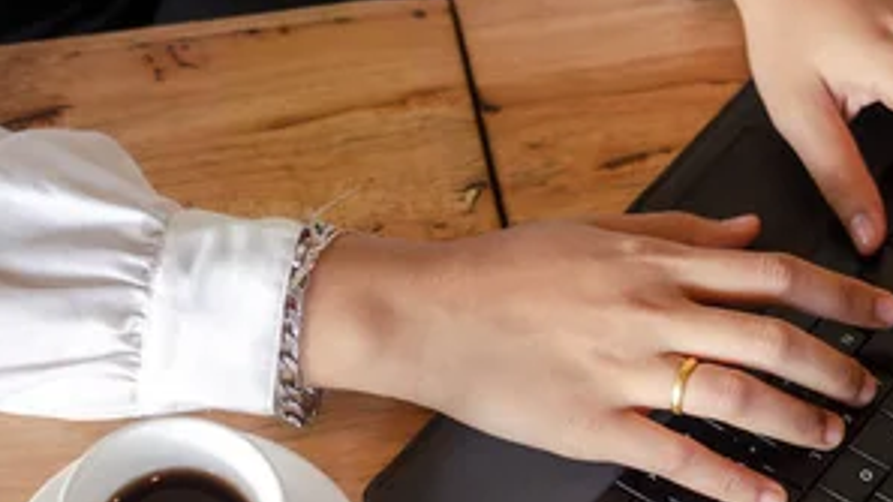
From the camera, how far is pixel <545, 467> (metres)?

0.915 m.

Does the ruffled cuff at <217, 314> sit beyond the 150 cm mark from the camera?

No.

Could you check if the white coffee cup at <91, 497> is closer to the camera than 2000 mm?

Yes.

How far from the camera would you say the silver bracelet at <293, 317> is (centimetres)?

92.4 cm.

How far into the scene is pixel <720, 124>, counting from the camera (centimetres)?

101.3 cm.

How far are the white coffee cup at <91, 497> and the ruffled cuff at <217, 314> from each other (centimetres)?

9.8 cm.

